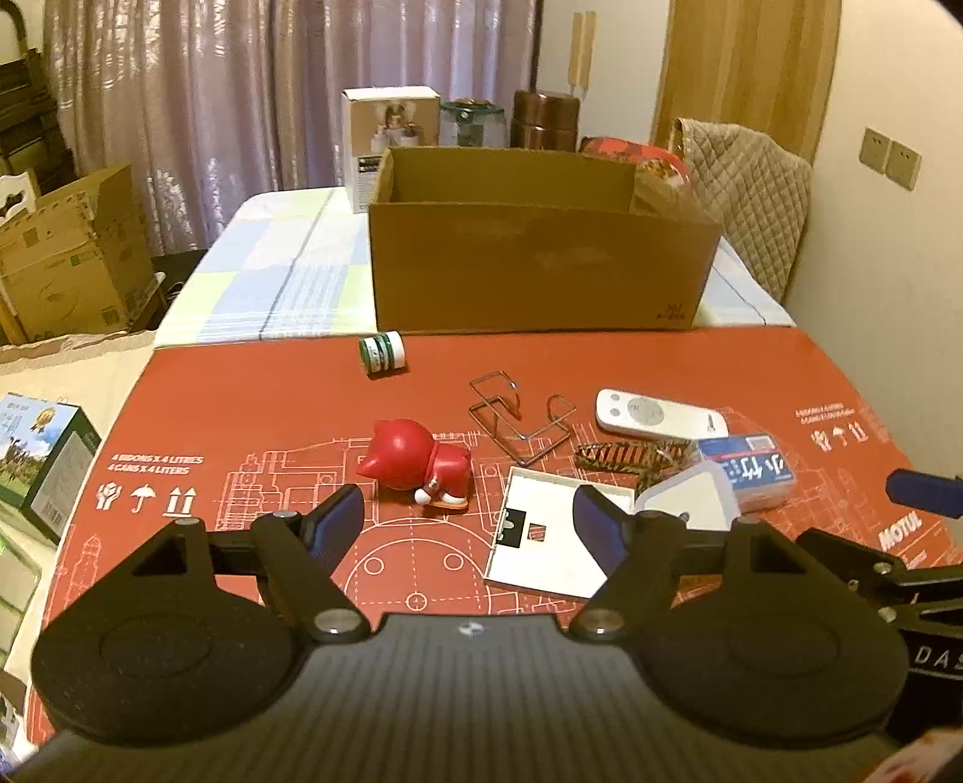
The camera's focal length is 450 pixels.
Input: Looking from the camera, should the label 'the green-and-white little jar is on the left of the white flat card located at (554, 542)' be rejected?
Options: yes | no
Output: no
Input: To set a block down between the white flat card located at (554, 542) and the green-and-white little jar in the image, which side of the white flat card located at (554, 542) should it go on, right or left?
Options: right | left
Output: left
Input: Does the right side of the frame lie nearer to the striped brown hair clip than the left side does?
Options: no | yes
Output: yes
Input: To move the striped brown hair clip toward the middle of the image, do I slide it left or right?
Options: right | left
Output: left
